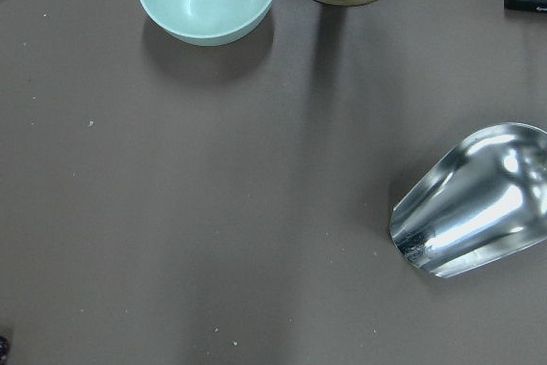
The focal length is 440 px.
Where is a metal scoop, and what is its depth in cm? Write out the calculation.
Location: (475, 211)
Edge pixels: (454, 147), (498, 258)
Size in pixels = sqrt((498 - 454)^2 + (258 - 147)^2) = 119 px
True size: about 9.3 cm
Distance from the camera = focal length * true size / size in pixels = 440 * 9.3 / 119 = 34.4 cm
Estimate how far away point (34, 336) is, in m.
0.393
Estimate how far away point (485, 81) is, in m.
0.411
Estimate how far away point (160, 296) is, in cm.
39.1
